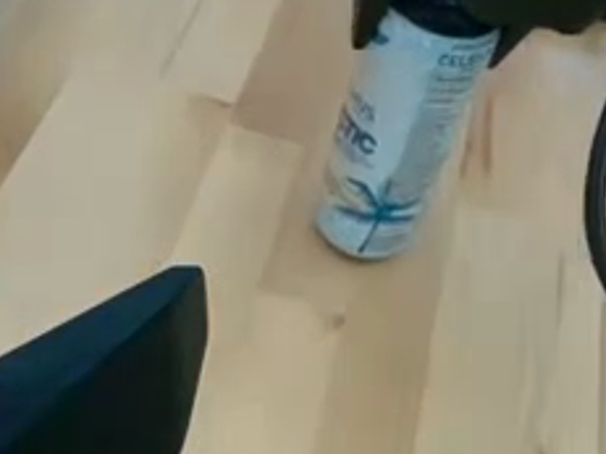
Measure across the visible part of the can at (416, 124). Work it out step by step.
True span ~ 5.4 cm
Edges: (347, 94), (455, 141)
Apparent span = sqrt((455 - 347)**2 + (141 - 94)**2) = 118 px
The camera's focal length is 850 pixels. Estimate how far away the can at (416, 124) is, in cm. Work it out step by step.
Depth = focal length * true span / apparent span = 850 * 5.4 / 118 = 38.9 cm
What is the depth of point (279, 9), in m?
0.562
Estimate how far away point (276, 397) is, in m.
0.403
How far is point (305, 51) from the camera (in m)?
0.545
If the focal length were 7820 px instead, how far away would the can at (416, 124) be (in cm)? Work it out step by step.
Depth = focal length * true span / apparent span = 7820 * 5.4 / 118 = 357.9 cm
